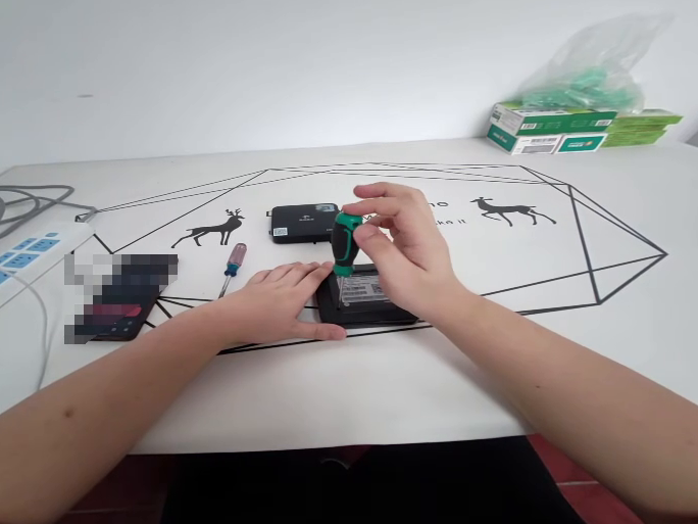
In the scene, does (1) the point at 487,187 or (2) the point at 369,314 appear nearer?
(2) the point at 369,314

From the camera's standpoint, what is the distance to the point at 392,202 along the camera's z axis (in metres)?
0.235

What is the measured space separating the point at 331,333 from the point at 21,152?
94.8cm

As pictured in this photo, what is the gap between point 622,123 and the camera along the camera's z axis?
0.756 m

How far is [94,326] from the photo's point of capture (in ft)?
1.044

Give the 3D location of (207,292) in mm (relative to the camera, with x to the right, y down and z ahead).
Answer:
(-177, 49, 378)

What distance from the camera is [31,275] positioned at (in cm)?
37.1

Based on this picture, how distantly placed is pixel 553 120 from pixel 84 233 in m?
0.925

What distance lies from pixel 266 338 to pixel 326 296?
93 mm

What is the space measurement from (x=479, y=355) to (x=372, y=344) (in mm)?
103

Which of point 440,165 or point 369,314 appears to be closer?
point 369,314

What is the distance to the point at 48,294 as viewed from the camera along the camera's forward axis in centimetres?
35.7

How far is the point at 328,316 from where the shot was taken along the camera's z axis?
340 mm

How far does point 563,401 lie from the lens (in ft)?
0.817

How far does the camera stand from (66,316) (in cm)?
33.3

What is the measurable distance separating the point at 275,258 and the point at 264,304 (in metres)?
0.142

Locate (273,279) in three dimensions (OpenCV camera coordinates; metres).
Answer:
(-0.087, 0.026, 0.359)

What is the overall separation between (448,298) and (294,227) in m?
0.284

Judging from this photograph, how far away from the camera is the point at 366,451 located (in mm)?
654

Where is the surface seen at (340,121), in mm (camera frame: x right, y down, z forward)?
(-34, -608, 1052)
